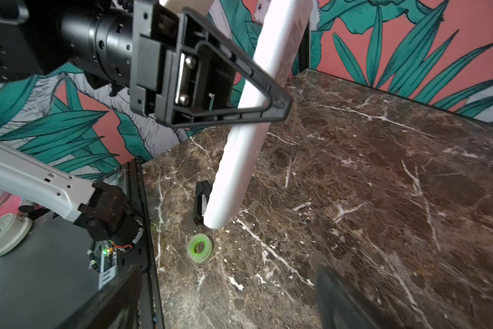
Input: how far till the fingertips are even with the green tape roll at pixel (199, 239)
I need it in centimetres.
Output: 23.2
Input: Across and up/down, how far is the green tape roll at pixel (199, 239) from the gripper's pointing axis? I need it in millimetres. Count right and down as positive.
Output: [-53, 212]
